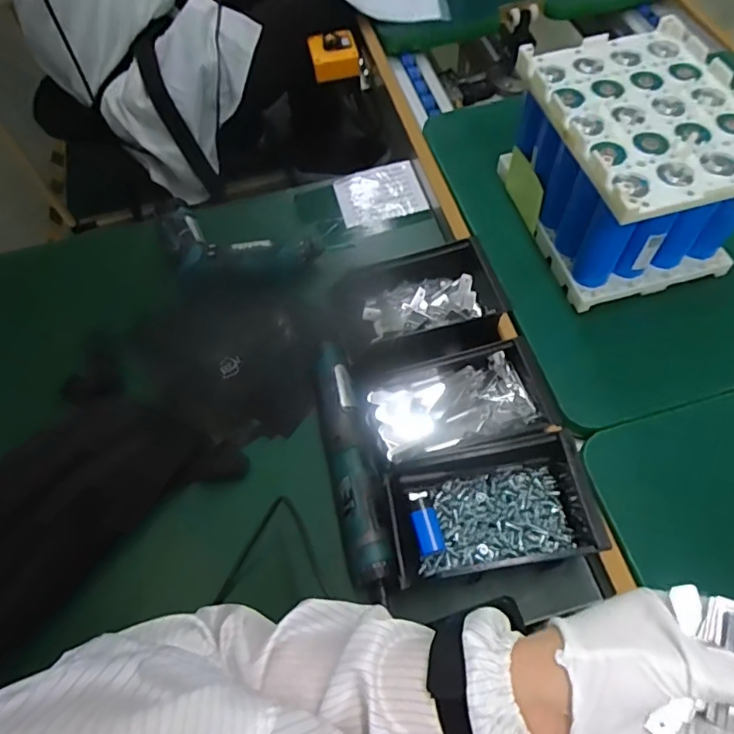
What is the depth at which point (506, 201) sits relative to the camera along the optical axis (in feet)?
2.252

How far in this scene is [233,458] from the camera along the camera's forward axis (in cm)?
58.1

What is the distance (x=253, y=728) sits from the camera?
23.4cm

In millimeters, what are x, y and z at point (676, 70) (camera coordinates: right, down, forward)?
(315, -300, 532)

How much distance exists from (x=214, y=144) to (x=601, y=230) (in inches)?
28.84

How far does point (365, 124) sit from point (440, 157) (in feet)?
0.890

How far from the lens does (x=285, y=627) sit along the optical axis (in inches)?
13.58

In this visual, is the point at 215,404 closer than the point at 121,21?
Yes

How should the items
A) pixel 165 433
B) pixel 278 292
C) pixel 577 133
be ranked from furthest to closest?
1. pixel 278 292
2. pixel 165 433
3. pixel 577 133

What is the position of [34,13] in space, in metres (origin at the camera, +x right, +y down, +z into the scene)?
(-0.540, -0.575, 0.881)

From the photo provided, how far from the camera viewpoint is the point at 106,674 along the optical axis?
0.761ft

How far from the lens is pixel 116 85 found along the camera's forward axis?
0.909 metres

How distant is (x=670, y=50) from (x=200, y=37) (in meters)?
0.699

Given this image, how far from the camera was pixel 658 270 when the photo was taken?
564mm

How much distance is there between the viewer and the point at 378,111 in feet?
2.973

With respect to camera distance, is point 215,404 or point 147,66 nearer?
point 215,404

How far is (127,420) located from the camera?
0.543m

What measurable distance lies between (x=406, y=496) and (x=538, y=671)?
8.48 inches

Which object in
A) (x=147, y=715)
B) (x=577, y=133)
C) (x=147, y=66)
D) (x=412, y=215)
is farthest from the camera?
(x=147, y=66)

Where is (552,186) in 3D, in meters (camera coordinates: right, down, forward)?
(0.197, -0.191, 0.561)

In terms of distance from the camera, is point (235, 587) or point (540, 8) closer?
point (235, 587)

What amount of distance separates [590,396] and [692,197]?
26.7 centimetres

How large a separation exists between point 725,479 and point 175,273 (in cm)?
71.9
